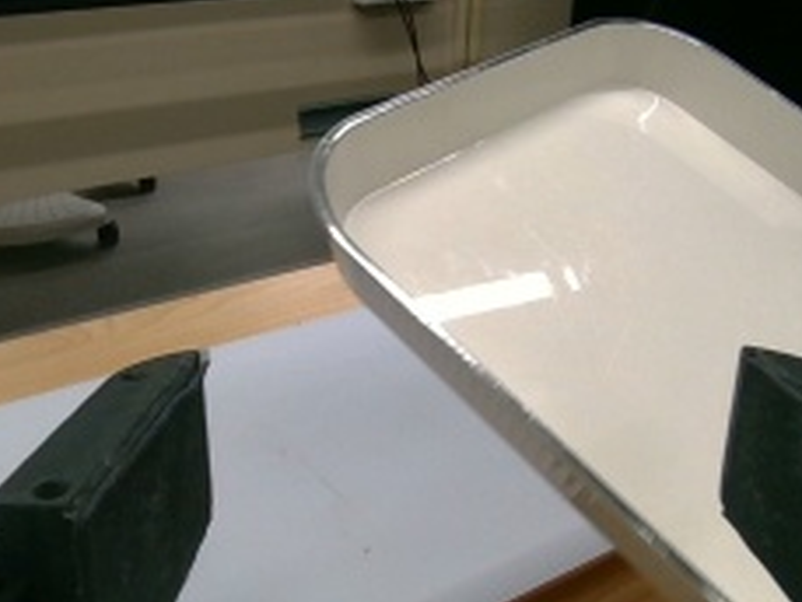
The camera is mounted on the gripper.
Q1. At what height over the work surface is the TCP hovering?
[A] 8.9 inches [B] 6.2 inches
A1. [B]

